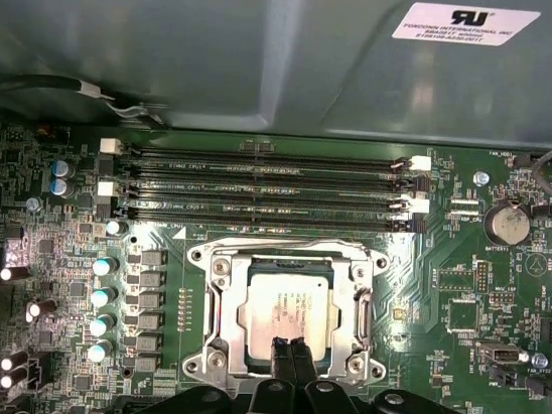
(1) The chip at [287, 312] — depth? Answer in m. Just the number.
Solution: 0.196
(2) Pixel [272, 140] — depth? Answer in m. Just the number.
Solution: 0.210
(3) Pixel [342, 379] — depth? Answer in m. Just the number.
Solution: 0.197
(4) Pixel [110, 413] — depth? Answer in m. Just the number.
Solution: 0.187
